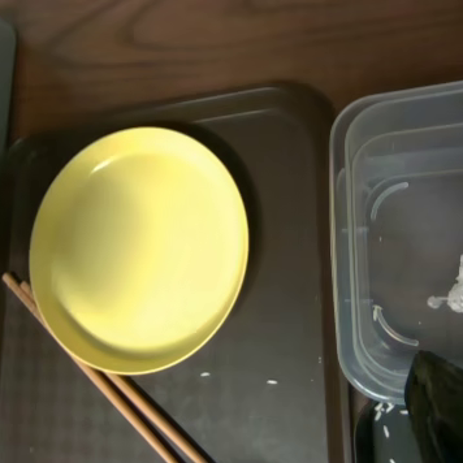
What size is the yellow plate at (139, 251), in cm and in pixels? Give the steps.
Real span ≈ 18.6 cm
Opposite edges: (139, 128), (139, 372)
Span in the image = 372 - 128 = 244 px
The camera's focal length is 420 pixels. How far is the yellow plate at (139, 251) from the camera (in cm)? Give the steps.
Depth = focal length × real span / span in the image = 420 × 18.6 / 244 = 32.0 cm
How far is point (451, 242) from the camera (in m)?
0.253
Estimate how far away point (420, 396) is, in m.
0.089
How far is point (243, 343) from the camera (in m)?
0.292
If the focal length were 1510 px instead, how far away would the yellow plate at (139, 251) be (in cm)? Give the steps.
Depth = focal length × real span / span in the image = 1510 × 18.6 / 244 = 115.1 cm
